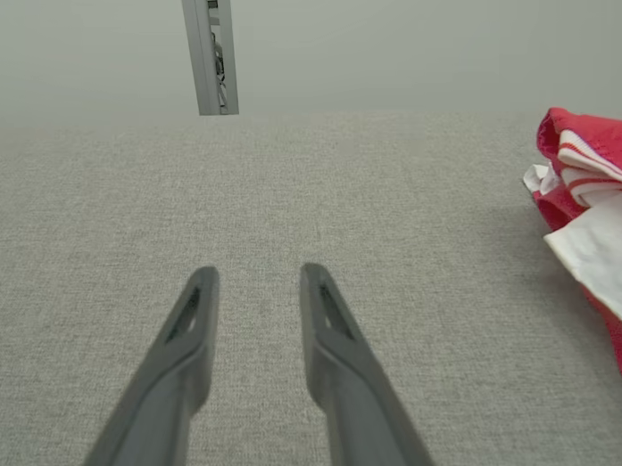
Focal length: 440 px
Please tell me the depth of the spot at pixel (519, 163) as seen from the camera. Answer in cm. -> About 33.2 cm.
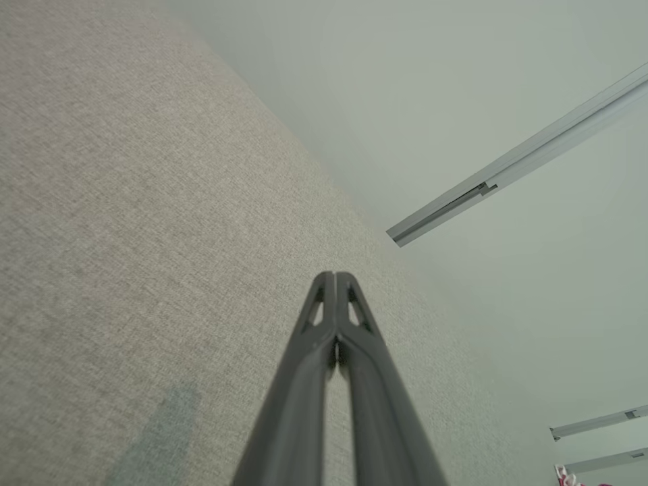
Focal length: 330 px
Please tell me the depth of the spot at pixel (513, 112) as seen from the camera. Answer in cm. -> About 59.9 cm.
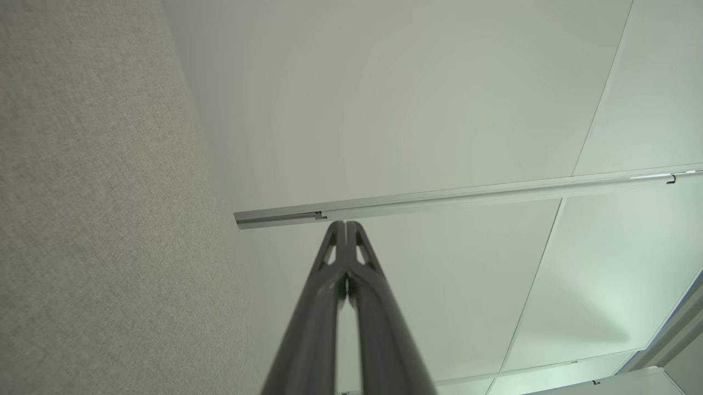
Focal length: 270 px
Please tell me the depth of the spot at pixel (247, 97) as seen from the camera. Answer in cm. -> About 61.3 cm.
